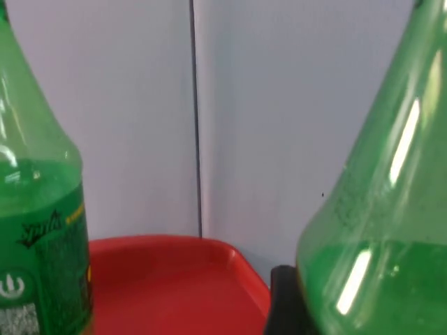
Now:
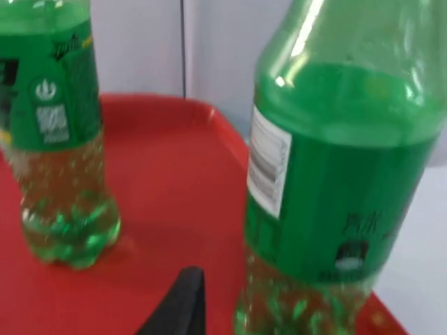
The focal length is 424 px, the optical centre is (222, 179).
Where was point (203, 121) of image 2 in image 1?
[222, 263]
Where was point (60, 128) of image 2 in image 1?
[29, 334]
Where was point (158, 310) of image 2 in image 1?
on the gripper
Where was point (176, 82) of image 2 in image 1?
[190, 219]
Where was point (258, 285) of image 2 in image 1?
out of view
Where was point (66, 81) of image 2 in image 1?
[40, 272]
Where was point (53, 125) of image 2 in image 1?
[19, 332]
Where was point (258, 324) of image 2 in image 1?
out of view
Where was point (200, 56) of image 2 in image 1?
[218, 192]
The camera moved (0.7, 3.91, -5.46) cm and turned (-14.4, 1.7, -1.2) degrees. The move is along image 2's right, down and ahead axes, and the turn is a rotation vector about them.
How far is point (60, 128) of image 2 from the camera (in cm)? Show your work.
Same point in image 1: (29, 334)
Lens distortion: small
With the camera's turn undone = (29, 334) rotated by (14.4, -1.7, 1.2) degrees = (23, 219)
Disparity in y = 219 − 128 = 91 px
Pixels from centre = 219 − 179 = 40 px
Depth = (focal length × move down − pixels from centre × move ahead) ÷ disparity = (424 × 3.91 − 40 × (-5.46)) ÷ 91 = (1657.84 − (-218.4)) ÷ 91 = 1876.24 ÷ 91 = 20.6 cm
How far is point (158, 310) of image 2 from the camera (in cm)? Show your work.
Same point in image 1: it moves with the camera, so can't triangulate
Depth ≈ 9.1 cm
